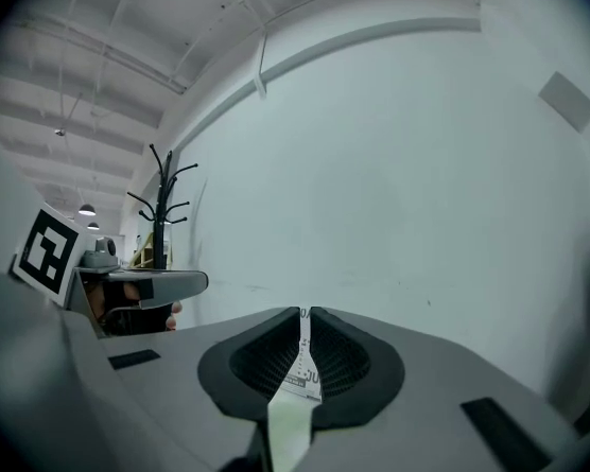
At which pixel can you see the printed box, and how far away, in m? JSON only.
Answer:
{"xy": [304, 371], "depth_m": 0.371}

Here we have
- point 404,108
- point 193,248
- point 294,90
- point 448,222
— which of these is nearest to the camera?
point 448,222

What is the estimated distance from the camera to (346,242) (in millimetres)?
444

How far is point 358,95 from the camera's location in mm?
439

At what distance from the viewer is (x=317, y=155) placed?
508 mm

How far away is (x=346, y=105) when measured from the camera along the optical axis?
46.1cm

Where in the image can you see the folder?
(288,436)

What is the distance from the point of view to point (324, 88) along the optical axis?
1.674 feet

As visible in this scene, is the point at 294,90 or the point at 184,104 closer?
the point at 294,90

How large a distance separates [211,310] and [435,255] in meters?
0.961

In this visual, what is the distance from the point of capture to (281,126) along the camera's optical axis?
603mm

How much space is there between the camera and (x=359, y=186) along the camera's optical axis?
43.4cm

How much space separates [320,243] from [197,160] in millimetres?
1056

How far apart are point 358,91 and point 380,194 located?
0.417 meters

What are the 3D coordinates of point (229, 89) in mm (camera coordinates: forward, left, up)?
(790, 443, 955)

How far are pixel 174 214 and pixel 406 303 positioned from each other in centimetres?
146.2

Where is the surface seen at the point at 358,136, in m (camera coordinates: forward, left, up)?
(0.439, -0.200, 0.319)

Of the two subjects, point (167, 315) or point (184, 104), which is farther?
point (184, 104)

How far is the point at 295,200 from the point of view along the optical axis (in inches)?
21.26
